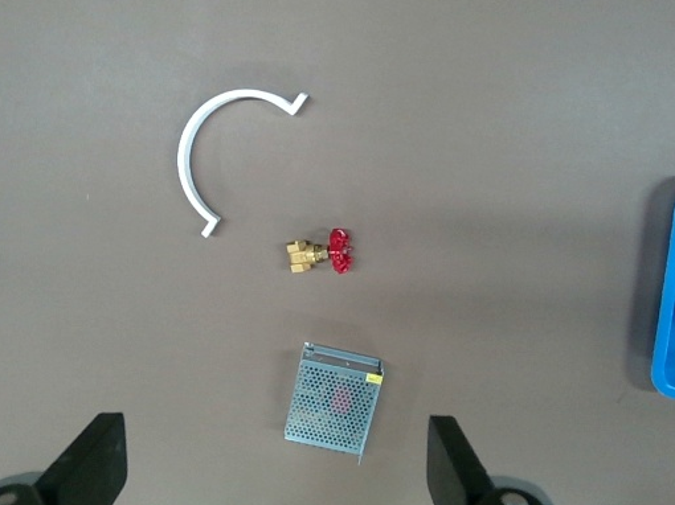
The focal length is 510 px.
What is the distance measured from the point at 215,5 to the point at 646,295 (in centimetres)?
60.9

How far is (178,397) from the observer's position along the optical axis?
659 millimetres

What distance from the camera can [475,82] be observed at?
1.912 feet

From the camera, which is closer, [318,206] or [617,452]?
[318,206]

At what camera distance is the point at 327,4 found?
0.565 m

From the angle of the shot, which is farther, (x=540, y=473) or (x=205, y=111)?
(x=540, y=473)

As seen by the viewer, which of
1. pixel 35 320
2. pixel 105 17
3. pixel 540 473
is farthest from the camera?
pixel 540 473

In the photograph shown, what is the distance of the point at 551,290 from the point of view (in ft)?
2.075

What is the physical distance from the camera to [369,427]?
66.7 centimetres

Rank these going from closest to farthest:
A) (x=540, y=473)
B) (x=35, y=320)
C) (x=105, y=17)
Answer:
(x=105, y=17)
(x=35, y=320)
(x=540, y=473)

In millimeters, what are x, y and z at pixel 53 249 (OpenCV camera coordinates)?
(-355, -4, 619)

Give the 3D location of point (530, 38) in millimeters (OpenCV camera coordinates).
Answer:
(212, -236, 574)

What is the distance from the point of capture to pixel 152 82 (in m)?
0.579

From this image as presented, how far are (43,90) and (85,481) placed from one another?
0.594 metres

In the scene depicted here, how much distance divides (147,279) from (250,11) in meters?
0.340

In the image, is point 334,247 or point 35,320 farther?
point 35,320

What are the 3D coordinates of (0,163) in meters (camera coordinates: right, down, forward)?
(-0.410, -0.109, 0.596)

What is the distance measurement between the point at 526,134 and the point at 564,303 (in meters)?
0.210

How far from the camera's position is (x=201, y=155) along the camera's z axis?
59.7 cm

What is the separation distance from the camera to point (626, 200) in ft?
2.004

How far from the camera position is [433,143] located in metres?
0.596

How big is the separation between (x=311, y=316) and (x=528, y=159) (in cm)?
31.6

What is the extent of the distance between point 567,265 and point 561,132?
0.510 feet
